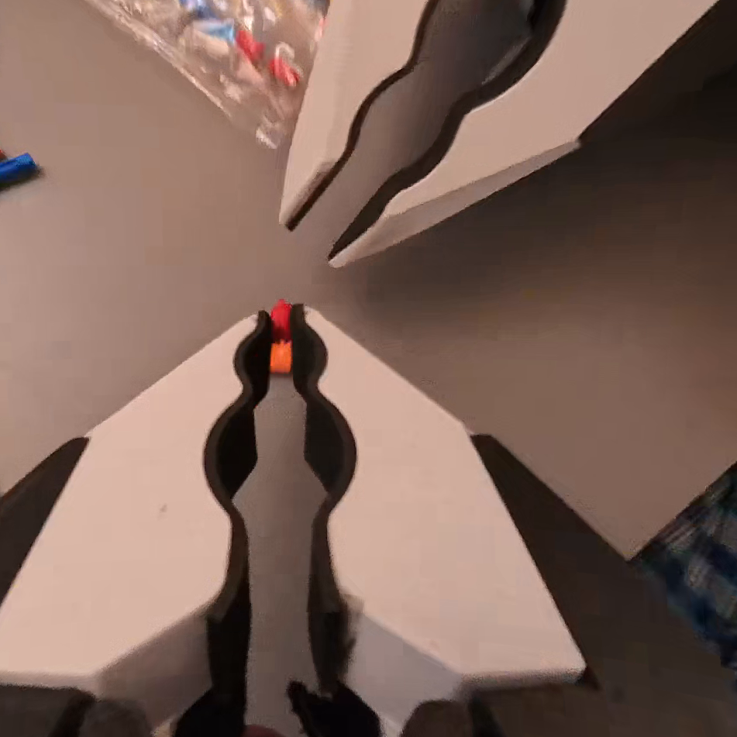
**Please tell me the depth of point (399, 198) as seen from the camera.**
Somewhere near 153 millimetres.

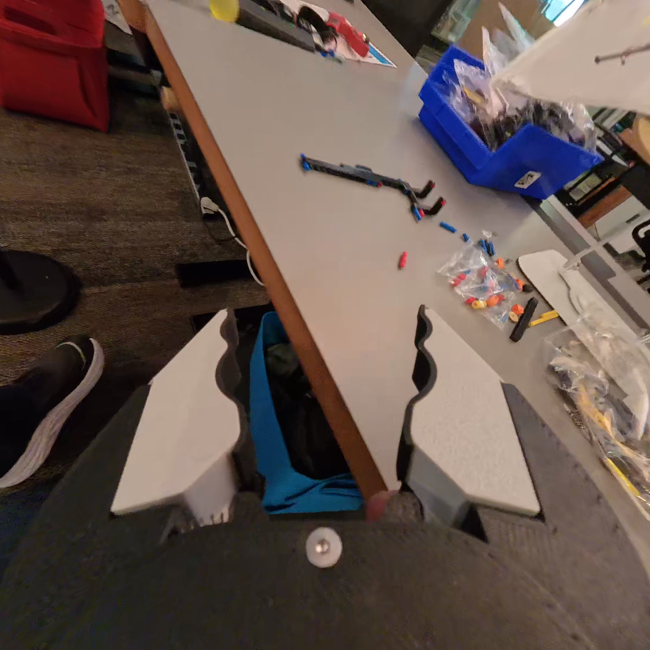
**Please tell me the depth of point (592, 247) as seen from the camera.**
Somewhere near 408 millimetres.

